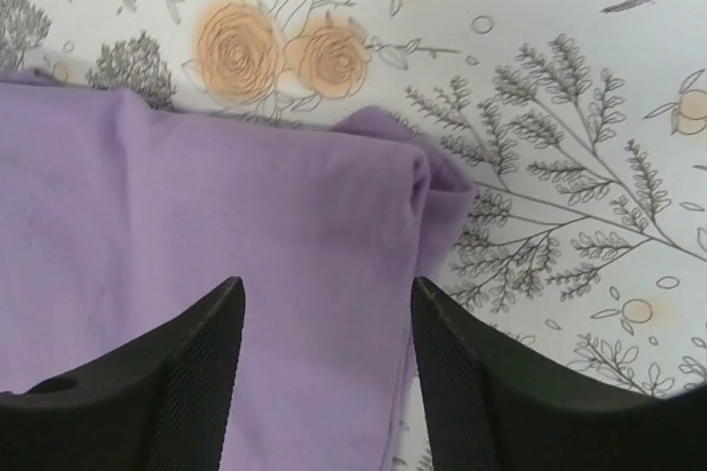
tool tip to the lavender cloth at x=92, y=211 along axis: 70 mm
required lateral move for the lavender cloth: left
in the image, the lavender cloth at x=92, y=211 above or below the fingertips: above
